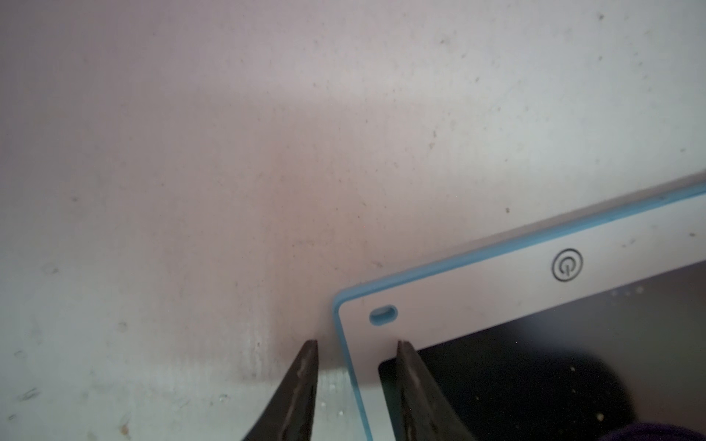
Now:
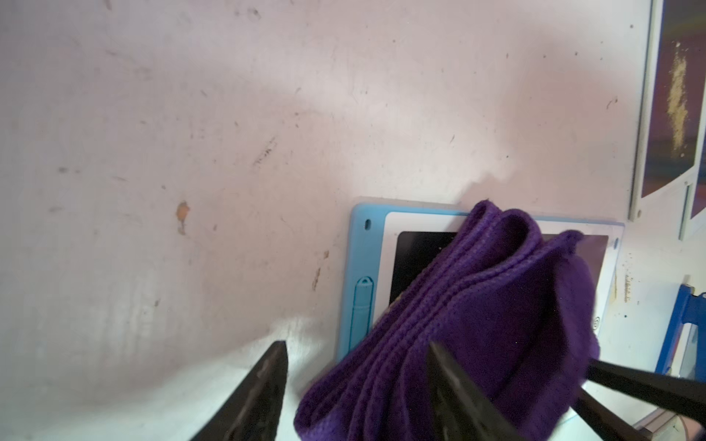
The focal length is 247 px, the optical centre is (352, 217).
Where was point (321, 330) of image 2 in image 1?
out of view
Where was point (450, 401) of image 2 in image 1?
on the gripper
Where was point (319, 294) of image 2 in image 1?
out of view
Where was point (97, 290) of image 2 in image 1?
out of view
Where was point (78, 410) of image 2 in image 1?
out of view
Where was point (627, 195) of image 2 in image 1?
out of view
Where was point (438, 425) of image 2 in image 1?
on the gripper
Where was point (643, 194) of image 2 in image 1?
out of view
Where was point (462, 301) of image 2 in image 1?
out of view
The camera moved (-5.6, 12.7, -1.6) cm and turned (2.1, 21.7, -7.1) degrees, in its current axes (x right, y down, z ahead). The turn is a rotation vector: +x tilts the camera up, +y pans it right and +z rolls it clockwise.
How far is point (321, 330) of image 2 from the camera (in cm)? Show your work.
Match in image 1: out of view, so can't triangulate
Depth ≈ 11.5 cm
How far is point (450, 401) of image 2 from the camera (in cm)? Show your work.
Match in image 1: it moves with the camera, so can't triangulate
Depth ≈ 6.9 cm
